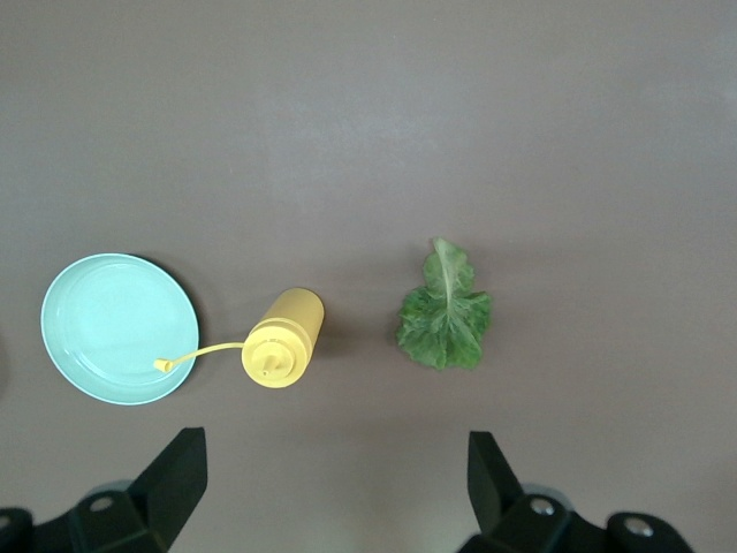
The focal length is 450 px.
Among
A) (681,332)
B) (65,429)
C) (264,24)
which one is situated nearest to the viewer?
(264,24)

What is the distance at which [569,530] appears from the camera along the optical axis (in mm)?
98

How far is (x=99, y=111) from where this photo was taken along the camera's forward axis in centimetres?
52.9

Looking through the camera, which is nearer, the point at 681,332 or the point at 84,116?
the point at 84,116

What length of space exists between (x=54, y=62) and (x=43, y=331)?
32.5cm

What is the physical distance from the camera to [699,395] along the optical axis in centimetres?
59.0

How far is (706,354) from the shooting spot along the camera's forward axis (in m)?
0.58

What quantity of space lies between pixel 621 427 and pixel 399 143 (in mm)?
481

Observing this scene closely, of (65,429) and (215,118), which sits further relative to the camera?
(65,429)

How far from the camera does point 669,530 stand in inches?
3.72

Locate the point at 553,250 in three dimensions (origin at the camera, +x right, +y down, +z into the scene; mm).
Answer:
(227, -35, 555)

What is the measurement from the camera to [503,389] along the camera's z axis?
23.33 inches

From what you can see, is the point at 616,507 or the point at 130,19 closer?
the point at 130,19

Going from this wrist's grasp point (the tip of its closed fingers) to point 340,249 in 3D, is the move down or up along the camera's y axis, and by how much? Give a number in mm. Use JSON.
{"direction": "up", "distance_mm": 96}

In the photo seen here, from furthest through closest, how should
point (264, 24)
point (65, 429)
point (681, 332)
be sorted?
1. point (65, 429)
2. point (681, 332)
3. point (264, 24)

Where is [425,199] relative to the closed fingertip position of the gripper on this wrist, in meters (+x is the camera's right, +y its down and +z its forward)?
(0.077, -0.155, 0.381)

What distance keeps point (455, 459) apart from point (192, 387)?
371 mm

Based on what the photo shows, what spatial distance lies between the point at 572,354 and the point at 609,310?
73 millimetres

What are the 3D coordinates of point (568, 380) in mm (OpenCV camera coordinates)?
(261, 136, 588)

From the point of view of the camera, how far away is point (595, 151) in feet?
1.74

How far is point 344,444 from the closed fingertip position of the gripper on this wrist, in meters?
0.48

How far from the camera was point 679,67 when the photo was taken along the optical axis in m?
0.51

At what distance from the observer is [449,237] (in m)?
0.55

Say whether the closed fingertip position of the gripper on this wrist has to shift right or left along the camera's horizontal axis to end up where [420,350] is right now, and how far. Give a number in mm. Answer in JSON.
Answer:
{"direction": "right", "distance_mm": 75}

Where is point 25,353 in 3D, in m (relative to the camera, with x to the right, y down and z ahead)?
(-0.463, 0.100, 0.591)

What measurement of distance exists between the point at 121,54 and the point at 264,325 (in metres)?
0.38

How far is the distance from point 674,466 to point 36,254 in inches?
35.34
